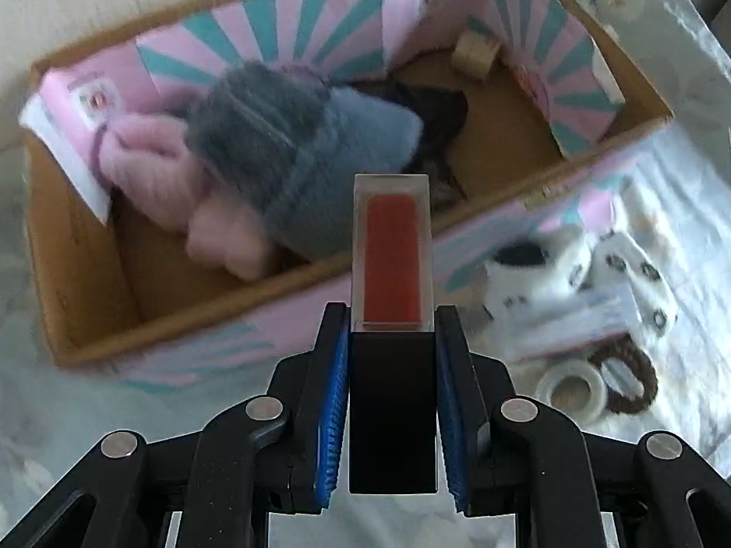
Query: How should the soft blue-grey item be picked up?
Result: Pinch a fold of the soft material firmly and lift it straight up, clear of the sides around it.
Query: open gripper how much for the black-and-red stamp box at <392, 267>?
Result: 1.9 cm
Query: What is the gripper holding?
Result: It is holding a slim tube with a black base and a clear top showing red inside.
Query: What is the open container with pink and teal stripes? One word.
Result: Box
